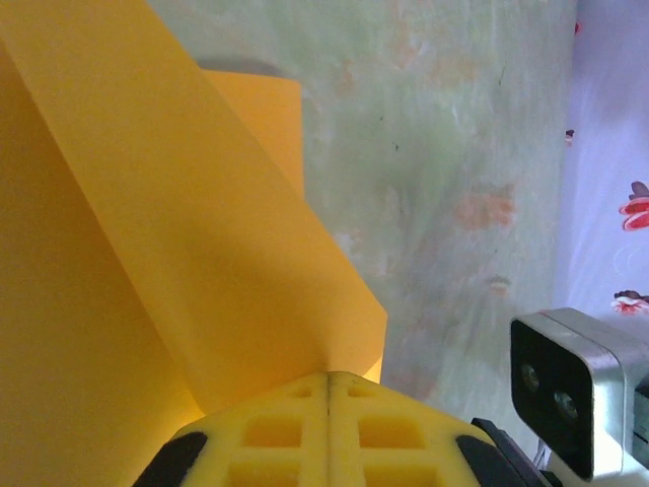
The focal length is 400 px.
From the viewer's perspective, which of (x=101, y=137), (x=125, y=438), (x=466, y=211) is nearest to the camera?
(x=101, y=137)

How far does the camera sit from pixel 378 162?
16.0 cm

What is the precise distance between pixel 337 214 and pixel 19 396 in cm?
9.8

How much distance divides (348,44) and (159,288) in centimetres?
11.1

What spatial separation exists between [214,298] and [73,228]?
30 mm

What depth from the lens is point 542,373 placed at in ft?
0.456

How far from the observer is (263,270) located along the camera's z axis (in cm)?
7.6

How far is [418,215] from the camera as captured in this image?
0.194 metres

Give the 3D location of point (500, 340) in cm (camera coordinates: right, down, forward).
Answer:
(15.4, 8.5, 34.6)

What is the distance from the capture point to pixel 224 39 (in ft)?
0.319

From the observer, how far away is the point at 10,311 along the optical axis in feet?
0.218

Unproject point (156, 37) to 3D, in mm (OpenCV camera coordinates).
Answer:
(-27, -33, 63)

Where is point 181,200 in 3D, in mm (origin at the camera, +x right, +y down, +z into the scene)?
(-24, -7, 66)

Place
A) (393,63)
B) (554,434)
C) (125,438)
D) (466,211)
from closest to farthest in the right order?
(125,438) → (554,434) → (393,63) → (466,211)

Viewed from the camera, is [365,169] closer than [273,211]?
No

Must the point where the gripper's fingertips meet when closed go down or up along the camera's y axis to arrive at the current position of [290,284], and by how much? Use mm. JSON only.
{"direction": "up", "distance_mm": 22}

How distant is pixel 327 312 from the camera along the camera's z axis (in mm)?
88

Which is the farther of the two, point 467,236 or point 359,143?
point 467,236

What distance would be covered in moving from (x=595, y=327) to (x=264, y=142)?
4.83 inches

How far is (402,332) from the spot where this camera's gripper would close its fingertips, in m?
0.100

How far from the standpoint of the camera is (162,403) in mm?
90

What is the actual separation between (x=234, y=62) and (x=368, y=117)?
0.065m

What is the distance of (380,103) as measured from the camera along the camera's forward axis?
15.9 cm

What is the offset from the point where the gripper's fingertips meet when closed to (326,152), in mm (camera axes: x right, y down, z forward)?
(-1, -60, 37)

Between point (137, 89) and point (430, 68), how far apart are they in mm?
167

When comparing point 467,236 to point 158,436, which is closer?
point 158,436

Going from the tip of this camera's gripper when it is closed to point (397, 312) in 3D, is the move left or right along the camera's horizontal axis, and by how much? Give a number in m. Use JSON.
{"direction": "right", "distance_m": 0.032}
